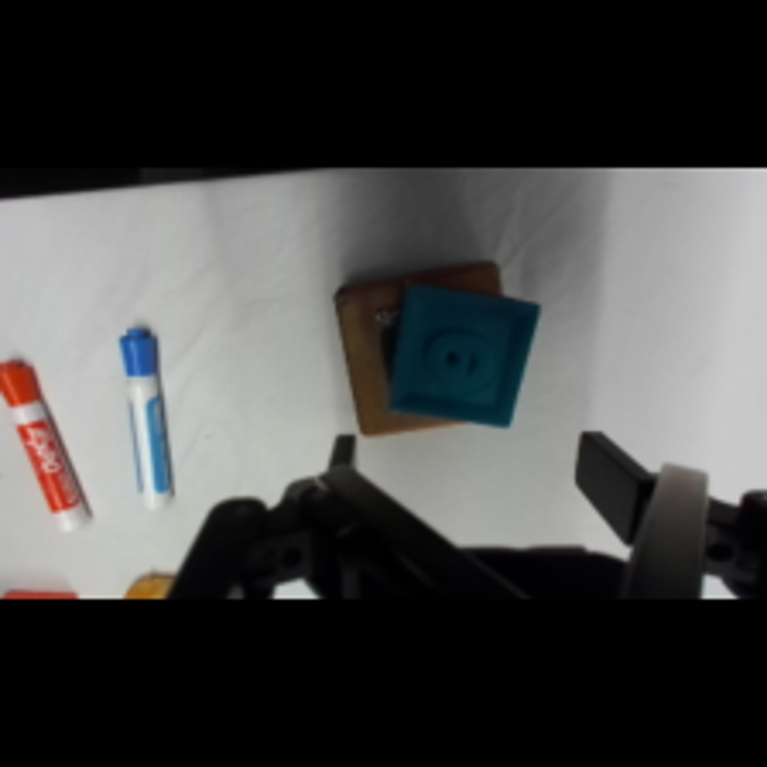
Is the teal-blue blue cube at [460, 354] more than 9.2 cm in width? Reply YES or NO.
NO
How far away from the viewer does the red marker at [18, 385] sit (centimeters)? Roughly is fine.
Approx. 27 cm
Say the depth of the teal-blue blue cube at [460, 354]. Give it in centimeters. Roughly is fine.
Approx. 21 cm
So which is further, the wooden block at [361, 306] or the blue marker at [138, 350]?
The blue marker
